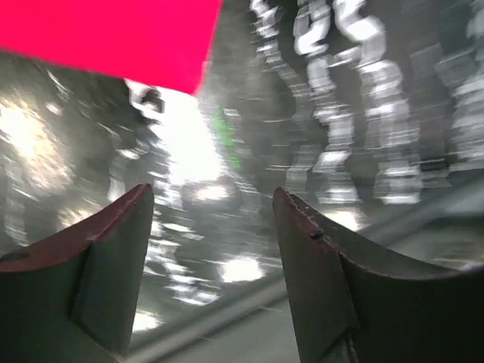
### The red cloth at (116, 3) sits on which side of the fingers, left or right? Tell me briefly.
Easy: left.

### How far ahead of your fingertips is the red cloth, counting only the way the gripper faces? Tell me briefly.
Approximately 4 inches.

